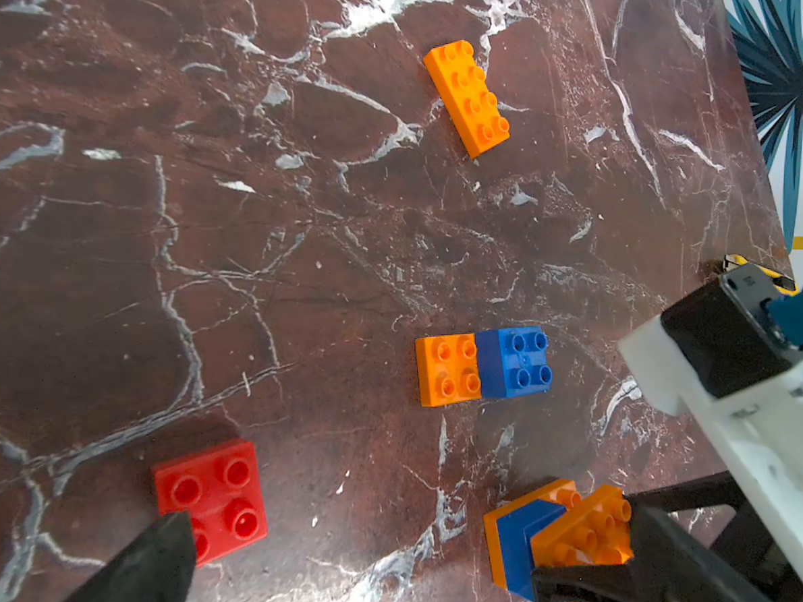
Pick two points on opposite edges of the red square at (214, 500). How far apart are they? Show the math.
True size ≈ 3.3 cm
Edge pixels: (199, 454), (231, 552)
Size in pixels = √((231 − 199)² + (552 − 454)²) = 103 px
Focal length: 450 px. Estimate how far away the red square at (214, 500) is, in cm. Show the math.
Depth = focal length × true size ÷ size in pixels = 450 × 3.3 ÷ 103 = 14.4 cm
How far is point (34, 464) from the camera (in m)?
0.145
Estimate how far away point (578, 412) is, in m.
0.291
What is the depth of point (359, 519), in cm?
20.0
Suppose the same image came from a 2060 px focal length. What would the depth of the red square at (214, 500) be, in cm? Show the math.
Depth = focal length × true size ÷ size in pixels = 2060 × 3.3 ÷ 103 = 66.0 cm
